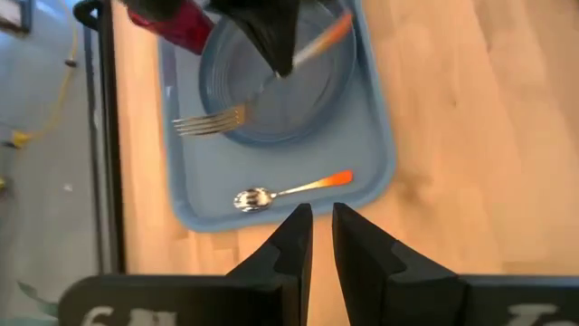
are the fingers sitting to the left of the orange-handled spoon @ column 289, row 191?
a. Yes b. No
b
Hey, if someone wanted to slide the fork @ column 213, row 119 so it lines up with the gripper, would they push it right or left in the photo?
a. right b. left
a
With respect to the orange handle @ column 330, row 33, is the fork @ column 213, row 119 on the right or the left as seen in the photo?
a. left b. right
a
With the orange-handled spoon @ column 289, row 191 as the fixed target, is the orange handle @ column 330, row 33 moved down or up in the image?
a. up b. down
b
